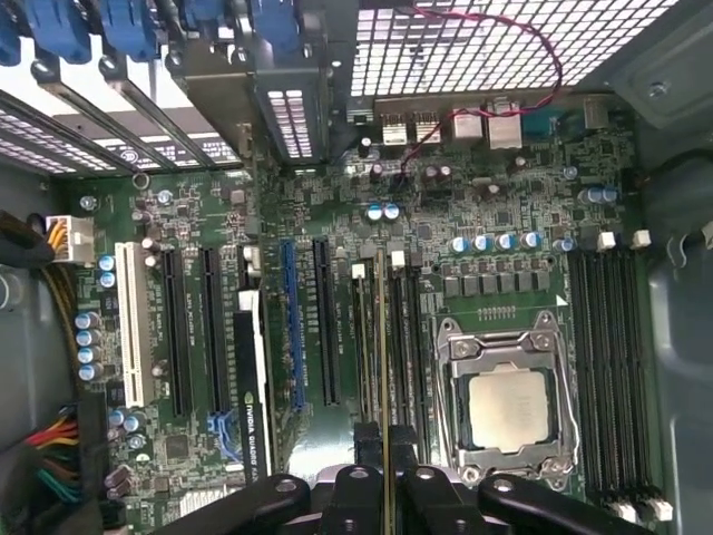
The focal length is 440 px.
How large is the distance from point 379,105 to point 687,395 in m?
0.225

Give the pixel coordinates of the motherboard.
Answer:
(333, 200)

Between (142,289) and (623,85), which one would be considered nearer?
(623,85)

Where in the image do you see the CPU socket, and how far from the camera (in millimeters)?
[508,406], 242 millimeters

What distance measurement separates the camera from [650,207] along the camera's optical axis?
0.250 m

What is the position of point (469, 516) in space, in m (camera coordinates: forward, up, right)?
(0.087, -0.048, 0.023)

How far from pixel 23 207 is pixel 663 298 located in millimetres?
341

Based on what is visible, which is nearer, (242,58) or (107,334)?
(242,58)

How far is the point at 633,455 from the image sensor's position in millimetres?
249

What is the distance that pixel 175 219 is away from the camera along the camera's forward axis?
24.3cm

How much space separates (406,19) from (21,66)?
122 millimetres

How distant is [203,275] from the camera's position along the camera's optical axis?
0.238m

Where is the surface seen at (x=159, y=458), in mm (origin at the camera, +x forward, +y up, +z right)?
(240, -101, -107)

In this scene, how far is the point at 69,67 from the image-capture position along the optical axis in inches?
5.29

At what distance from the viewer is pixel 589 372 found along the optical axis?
9.79 inches

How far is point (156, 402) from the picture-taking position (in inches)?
9.47

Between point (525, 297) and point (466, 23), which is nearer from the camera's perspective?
point (466, 23)

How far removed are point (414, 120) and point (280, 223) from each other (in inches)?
3.58

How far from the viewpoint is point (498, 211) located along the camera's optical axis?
0.822 ft
